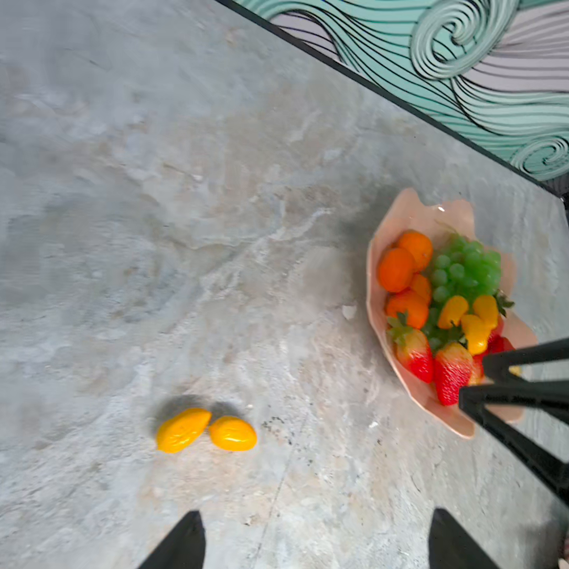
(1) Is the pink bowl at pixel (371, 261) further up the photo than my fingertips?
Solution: Yes.
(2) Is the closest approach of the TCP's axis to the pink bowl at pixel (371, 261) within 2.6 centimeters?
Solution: No.
